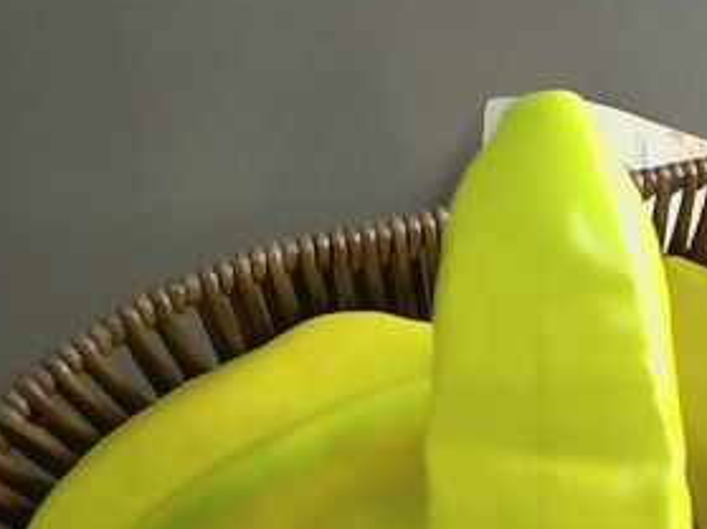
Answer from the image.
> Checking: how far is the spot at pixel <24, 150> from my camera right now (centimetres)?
27.9 cm
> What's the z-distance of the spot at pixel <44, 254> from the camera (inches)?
10.8 in
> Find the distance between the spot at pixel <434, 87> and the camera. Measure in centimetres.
29.5 cm
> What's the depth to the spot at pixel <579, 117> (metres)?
0.144 m
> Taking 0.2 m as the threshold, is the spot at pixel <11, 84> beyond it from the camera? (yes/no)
Yes
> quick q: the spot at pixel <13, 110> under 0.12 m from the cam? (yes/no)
No
